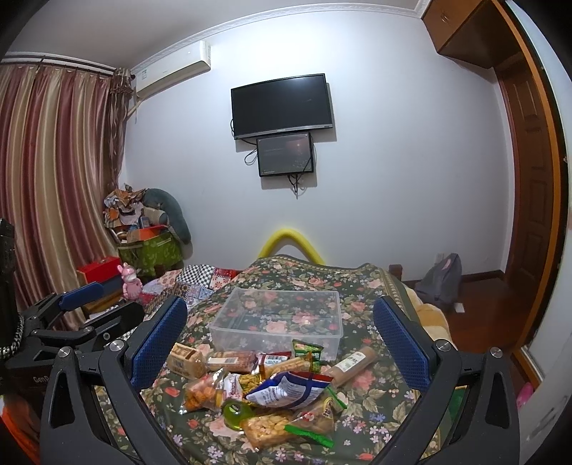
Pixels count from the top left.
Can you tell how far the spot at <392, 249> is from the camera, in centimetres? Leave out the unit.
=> 154.7
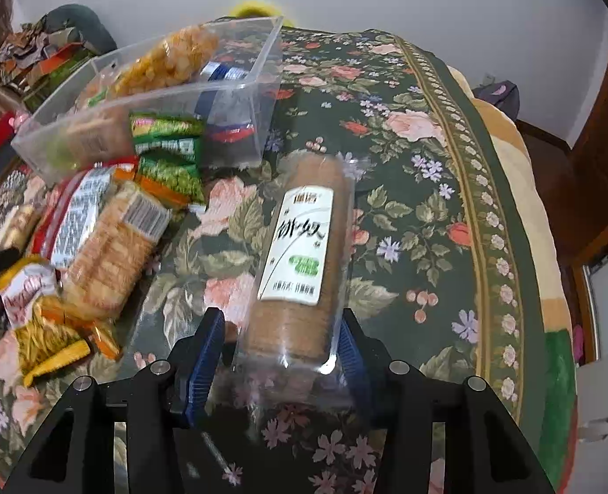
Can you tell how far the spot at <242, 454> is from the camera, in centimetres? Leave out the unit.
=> 9.3
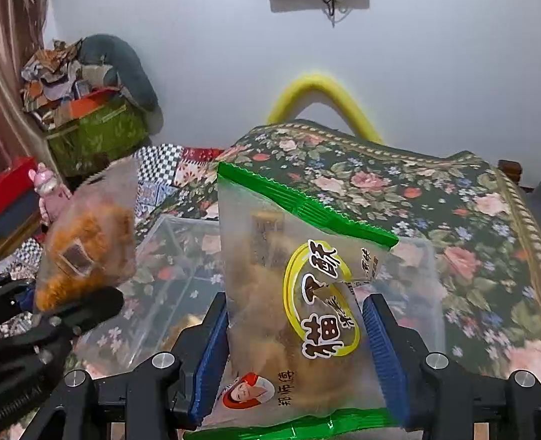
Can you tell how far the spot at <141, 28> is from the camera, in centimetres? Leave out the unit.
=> 130.1
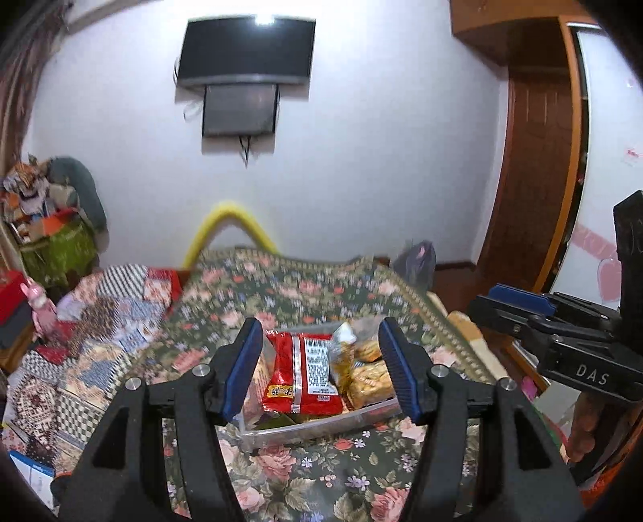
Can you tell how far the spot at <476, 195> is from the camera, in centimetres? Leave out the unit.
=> 178.9
